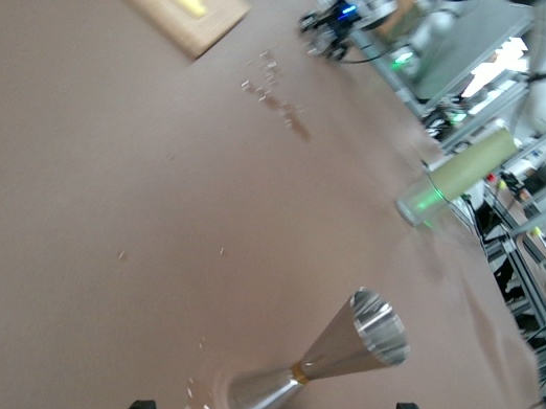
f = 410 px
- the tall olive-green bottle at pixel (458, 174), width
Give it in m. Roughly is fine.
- 0.06 metres.
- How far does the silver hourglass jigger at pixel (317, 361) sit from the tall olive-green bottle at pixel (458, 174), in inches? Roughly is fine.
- 24 inches.
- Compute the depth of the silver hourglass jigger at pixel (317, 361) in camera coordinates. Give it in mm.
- 233 millimetres.
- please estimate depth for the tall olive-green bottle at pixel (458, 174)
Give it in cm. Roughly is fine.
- 74 centimetres.
